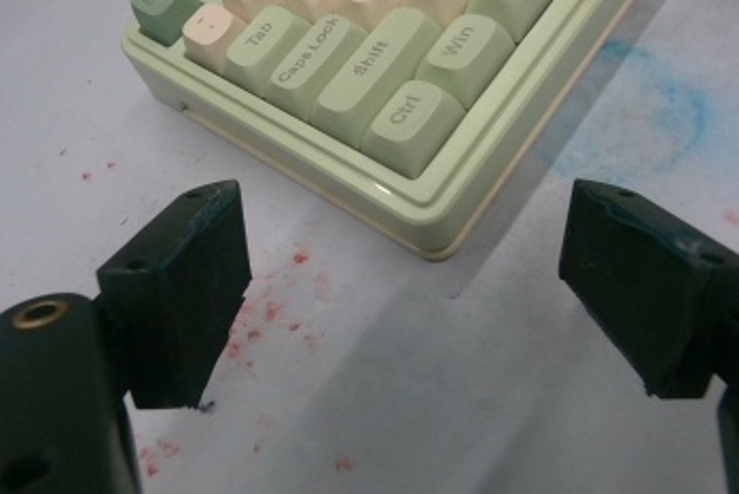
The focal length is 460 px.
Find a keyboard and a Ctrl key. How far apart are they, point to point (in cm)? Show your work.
Keyboard: at (386, 87), depth ≈ 11.9 cm
Ctrl key: at (420, 117), depth ≈ 11.0 cm
Difference across the image ≈ 1.3 cm
Depth difference = 11.9 - 11.0 = 0.9 cm
Straight-line distance = √(difference across the image² + depth difference²) = √(1.3² + 0.9²) = 1.6 cm
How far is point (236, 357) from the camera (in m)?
0.131
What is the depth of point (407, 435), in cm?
10.9
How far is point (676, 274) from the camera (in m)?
0.073
